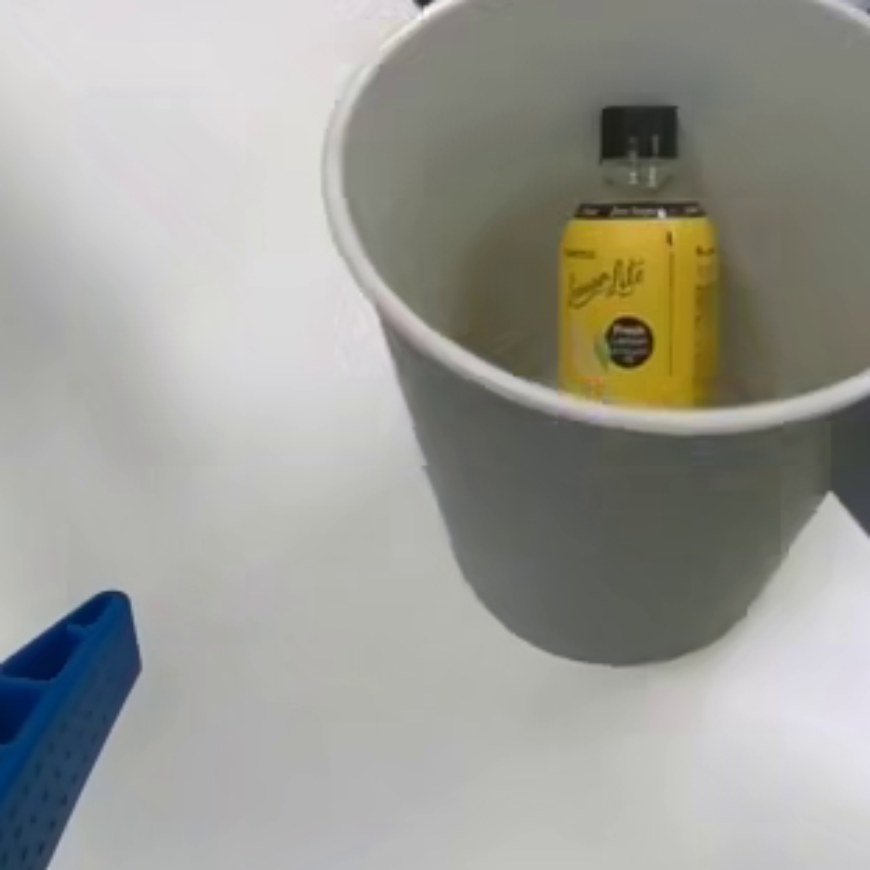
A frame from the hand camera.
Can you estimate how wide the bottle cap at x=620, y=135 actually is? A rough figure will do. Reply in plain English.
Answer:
It's about 0.03 meters across.
